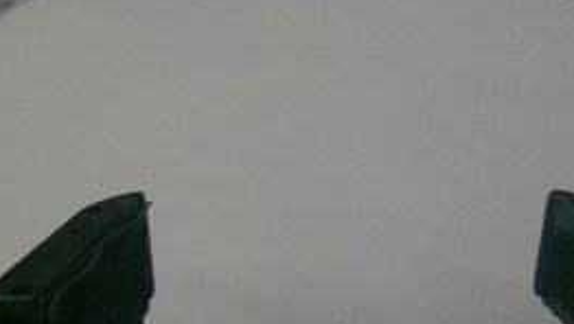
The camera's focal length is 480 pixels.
pixel (33, 272) depth:
68 mm
pixel (62, 290) to pixel (428, 66) straight line:
224 mm
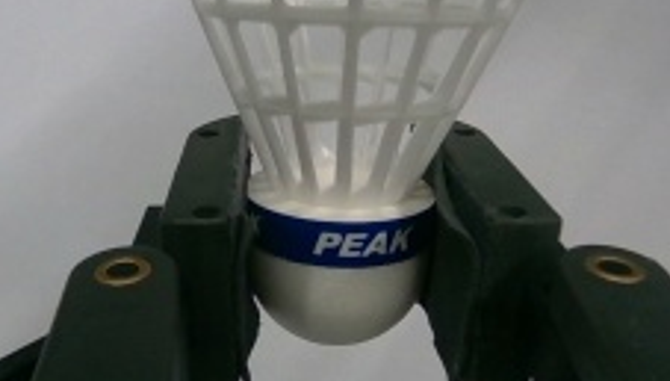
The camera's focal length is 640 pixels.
pixel (305, 172) depth:
84 mm
pixel (110, 31) to pixel (482, 293) straight line:
187 mm
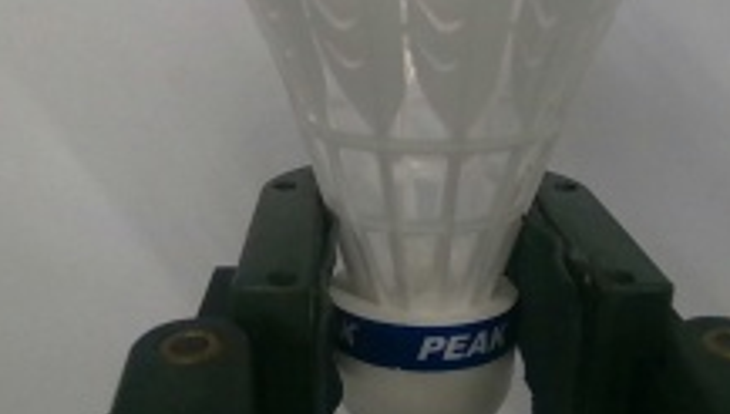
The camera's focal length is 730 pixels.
pixel (600, 180) depth:
160 mm
pixel (449, 176) to pixel (644, 176) straight line:
93 mm
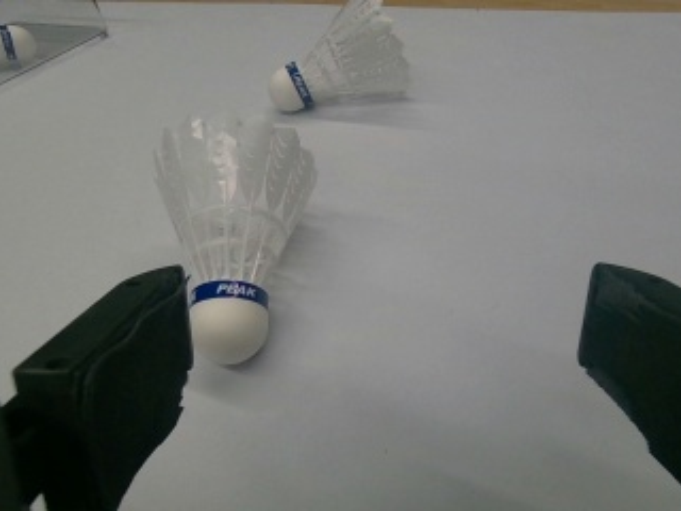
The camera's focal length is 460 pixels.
pixel (396, 333) depth:
160 mm
pixel (471, 213) to pixel (662, 373) straight line:
134 mm
